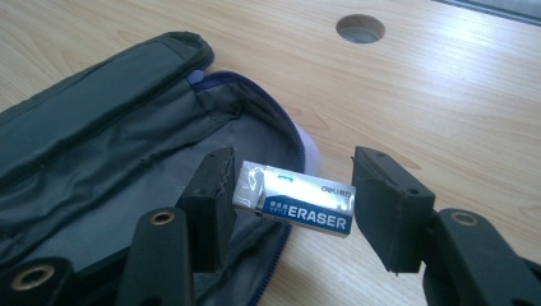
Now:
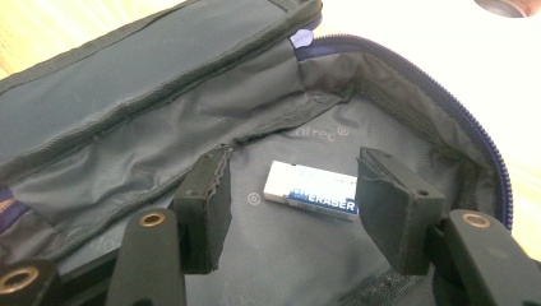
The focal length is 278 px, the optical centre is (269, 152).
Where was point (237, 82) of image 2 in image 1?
[150, 113]
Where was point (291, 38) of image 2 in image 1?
[187, 78]
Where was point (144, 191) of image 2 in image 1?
[85, 203]
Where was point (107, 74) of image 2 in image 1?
[51, 118]
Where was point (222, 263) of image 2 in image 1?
hidden
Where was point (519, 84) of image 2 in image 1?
[364, 91]
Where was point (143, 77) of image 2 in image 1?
[78, 117]
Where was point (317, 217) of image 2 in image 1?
hidden
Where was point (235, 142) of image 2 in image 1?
[153, 157]
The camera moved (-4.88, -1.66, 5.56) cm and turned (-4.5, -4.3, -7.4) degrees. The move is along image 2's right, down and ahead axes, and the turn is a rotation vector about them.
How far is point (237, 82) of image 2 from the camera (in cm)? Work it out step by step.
Same point in image 1: (150, 113)
Lens distortion: small
Corrected for the turn = (150, 113) rotated by (4.5, 4.3, 7.4) degrees = (179, 78)
Parallax in x = 179 - 237 = -58 px
Pixels from centre = 179 - 269 = -90 px
Depth = (focal length * move right - pixels from centre * move ahead) / parallax = (278 * (-4.88) - (-90) * 5.56) / (-58) = (-1356.64 - (-500.4)) / (-58) = -856.24 / (-58) = 14.8 cm
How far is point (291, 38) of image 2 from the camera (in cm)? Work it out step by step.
Same point in image 1: (187, 78)
Lens distortion: small
Corrected for the turn = (187, 78) rotated by (4.5, 4.3, 7.4) degrees = (219, 47)
Parallax in x = 219 - 291 = -72 px
Pixels from centre = 219 - 269 = -50 px
Depth = (focal length * move right - pixels from centre * move ahead) / parallax = (278 * (-4.88) - (-50) * 5.56) / (-72) = (-1356.64 - (-278)) / (-72) = -1078.64 / (-72) = 15.0 cm
